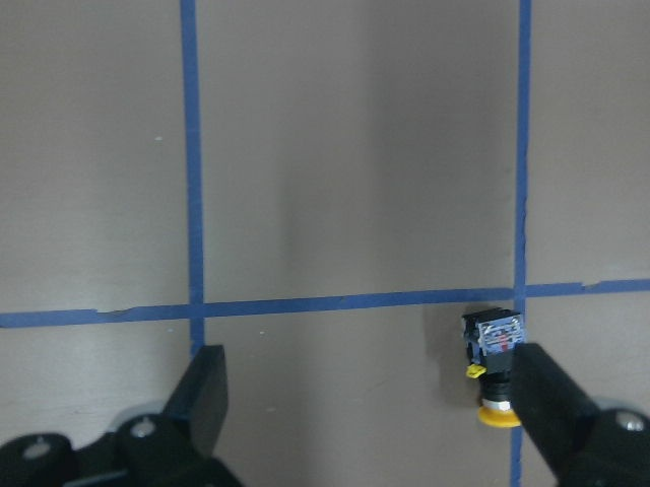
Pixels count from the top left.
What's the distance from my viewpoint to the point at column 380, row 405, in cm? 35.0
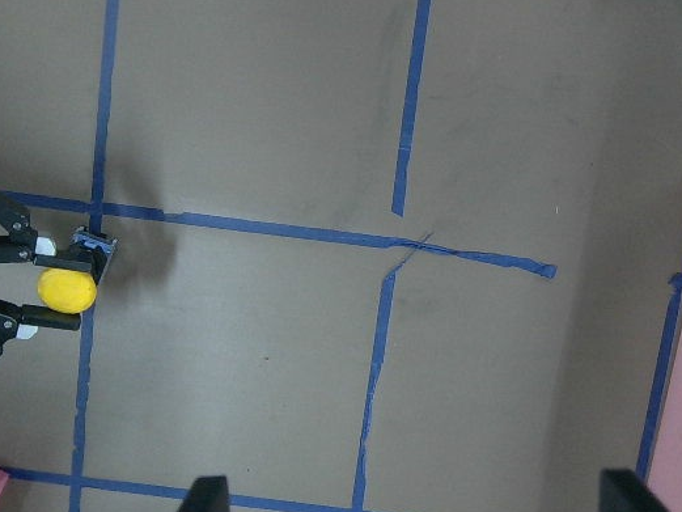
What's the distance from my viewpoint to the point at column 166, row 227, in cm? 50.1
